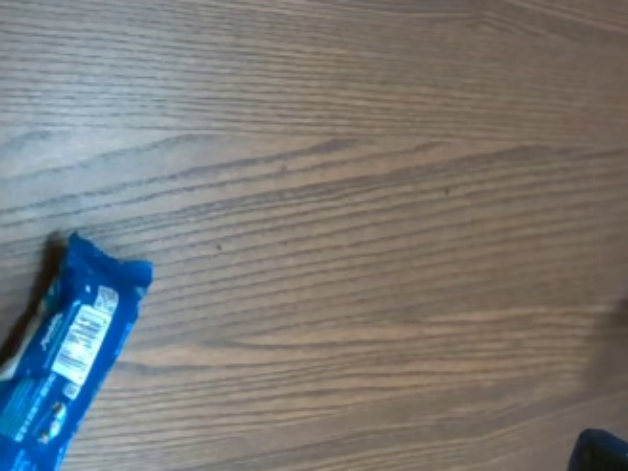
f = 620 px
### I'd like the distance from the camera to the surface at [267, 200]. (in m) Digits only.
0.372

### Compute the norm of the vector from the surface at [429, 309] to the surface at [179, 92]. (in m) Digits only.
0.224

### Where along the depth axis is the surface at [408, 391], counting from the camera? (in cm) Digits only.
43.4

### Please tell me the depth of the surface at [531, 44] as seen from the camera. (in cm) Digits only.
47.7

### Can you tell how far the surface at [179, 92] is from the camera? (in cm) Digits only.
34.1

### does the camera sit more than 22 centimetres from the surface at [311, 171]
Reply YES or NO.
YES.

